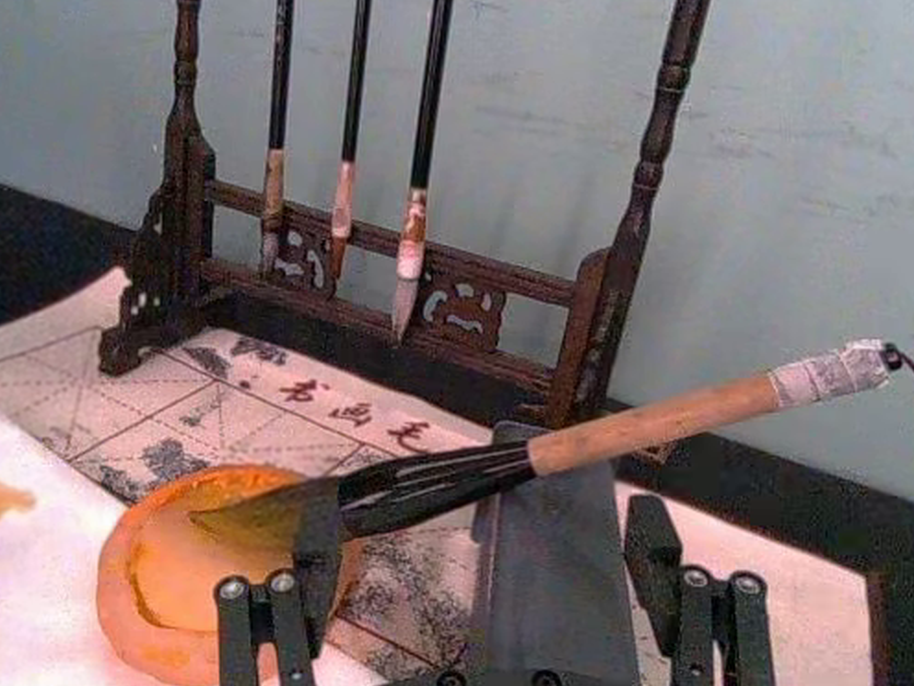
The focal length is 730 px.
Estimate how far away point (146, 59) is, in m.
0.564
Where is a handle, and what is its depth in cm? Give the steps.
Location: (857, 367)
Opposite edges: (530, 454), (884, 359)
Apparent size = √((884 - 530)² + (454 - 359)²) = 367 px
True size ≈ 10.9 cm
Depth = focal length · true size / apparent size = 730 · 10.9 / 367 = 21.7 cm
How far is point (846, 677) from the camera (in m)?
0.275
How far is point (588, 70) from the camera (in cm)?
41.5
